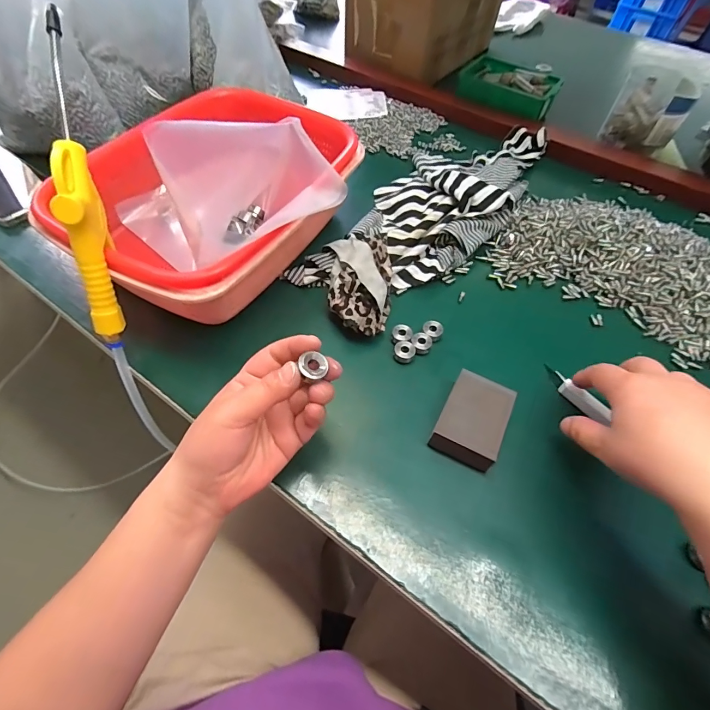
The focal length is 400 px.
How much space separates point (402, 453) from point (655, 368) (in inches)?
7.55

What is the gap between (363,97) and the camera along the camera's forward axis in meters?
0.653

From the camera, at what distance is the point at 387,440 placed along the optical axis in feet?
1.098

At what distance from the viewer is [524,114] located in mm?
634

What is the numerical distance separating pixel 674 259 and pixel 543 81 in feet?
1.235

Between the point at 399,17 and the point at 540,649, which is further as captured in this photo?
the point at 399,17

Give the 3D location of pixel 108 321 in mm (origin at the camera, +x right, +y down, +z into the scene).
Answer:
(-197, -27, 317)

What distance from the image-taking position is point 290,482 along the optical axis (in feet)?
0.982

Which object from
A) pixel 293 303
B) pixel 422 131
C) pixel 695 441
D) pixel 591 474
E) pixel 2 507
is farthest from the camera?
pixel 2 507

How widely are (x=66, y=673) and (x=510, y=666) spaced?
266 millimetres

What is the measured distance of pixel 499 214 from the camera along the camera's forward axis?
0.458m

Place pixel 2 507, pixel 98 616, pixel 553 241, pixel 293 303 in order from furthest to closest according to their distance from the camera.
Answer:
pixel 2 507 → pixel 553 241 → pixel 293 303 → pixel 98 616

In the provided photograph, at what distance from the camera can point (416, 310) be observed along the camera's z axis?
1.347 ft

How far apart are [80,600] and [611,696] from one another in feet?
1.073

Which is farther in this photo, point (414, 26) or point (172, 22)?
point (414, 26)

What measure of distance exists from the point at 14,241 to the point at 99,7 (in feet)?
0.956

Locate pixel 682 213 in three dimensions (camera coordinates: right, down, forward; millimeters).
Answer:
(435, -188, 527)

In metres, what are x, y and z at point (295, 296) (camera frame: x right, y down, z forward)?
(-0.061, -0.060, 0.410)

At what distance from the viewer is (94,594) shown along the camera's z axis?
9.48 inches

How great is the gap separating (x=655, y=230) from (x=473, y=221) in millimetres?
220

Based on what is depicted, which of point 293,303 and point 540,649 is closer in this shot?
point 540,649

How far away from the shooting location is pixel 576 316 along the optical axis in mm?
417

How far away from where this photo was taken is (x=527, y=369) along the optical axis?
0.370m
